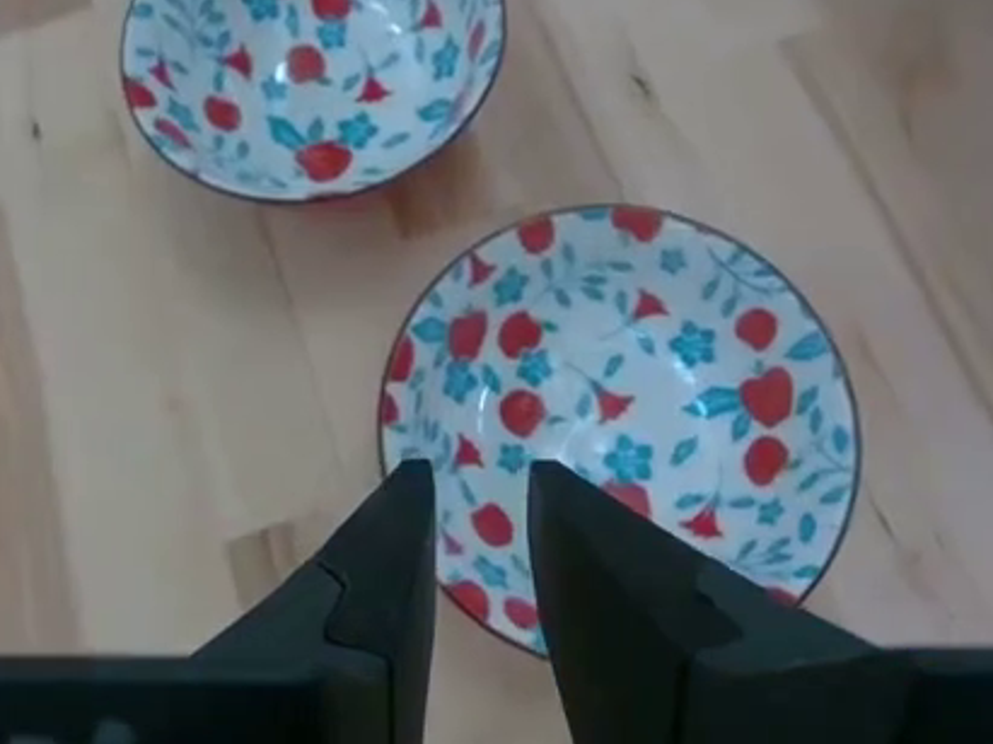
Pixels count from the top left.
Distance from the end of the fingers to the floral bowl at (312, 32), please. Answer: 0.229 metres.
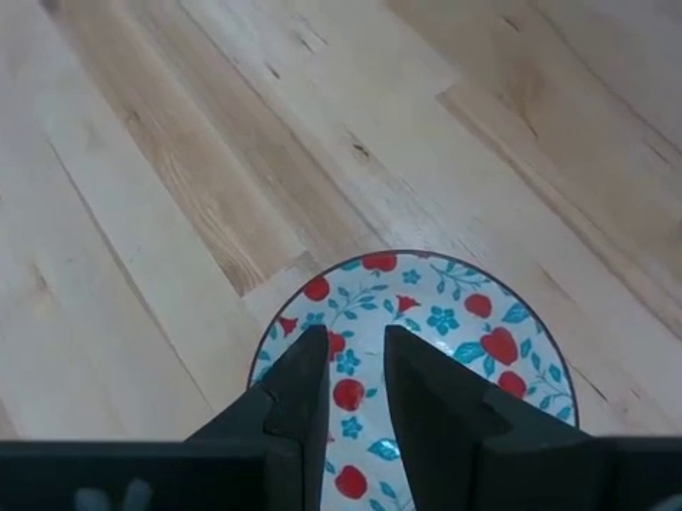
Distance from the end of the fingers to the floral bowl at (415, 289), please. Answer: 0.096 metres.
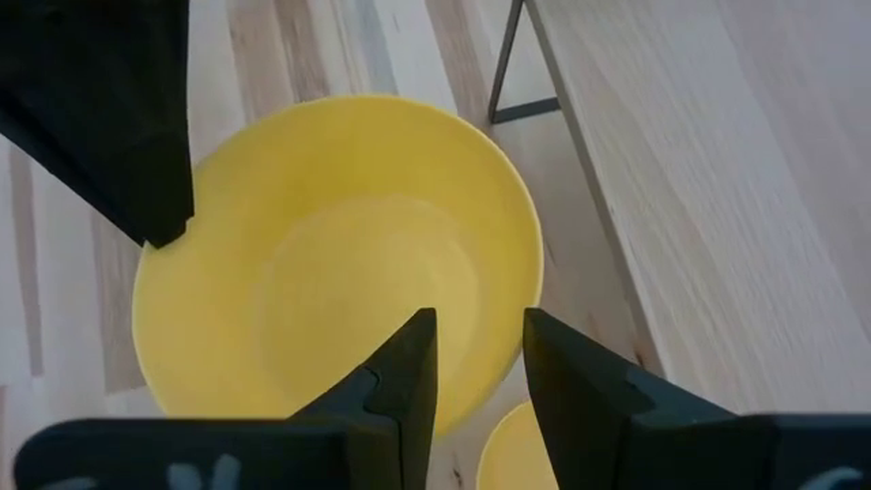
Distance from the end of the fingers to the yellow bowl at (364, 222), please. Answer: 0.068 metres.
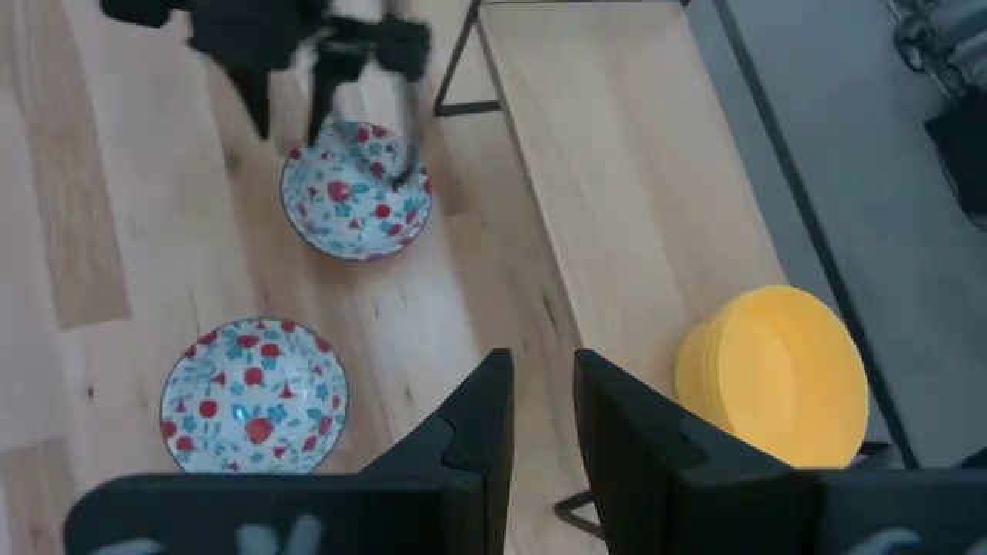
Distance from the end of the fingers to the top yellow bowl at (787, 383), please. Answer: 0.310 metres.
